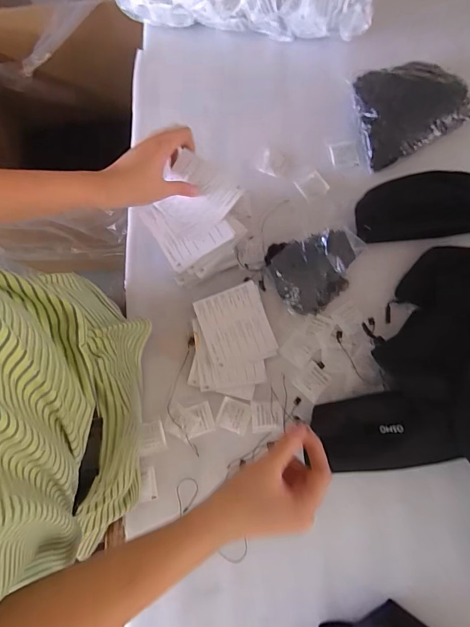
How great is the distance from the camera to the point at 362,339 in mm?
498

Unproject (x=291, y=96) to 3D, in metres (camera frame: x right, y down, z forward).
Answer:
(0.089, -0.341, 0.554)

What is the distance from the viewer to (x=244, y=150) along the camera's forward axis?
1.826 feet

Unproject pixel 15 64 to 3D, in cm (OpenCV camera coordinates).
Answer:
(-58.0, -65.7, 90.8)

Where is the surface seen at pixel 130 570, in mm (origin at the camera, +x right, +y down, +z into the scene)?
(-82, 200, 297)

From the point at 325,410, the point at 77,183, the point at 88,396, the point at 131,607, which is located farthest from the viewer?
the point at 325,410

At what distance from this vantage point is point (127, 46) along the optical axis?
0.92 metres

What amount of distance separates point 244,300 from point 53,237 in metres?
0.68

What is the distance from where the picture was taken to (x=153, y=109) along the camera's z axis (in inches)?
22.55

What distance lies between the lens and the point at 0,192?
35.7 cm

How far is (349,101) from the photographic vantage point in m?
0.52

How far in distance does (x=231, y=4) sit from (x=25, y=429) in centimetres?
62.8

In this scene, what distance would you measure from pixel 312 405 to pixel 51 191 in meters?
0.41

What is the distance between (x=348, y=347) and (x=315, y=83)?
15.78 inches

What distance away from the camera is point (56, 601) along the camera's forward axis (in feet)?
0.95

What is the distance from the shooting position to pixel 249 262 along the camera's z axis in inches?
20.45

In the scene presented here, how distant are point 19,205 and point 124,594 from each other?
1.182 ft

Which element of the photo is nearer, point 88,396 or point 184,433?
point 88,396

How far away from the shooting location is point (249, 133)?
56.3 centimetres

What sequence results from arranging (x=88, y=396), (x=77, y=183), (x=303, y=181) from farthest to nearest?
(x=303, y=181), (x=77, y=183), (x=88, y=396)

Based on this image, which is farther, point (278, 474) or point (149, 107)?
point (149, 107)

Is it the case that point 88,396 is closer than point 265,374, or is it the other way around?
point 88,396

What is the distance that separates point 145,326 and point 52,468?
226 mm
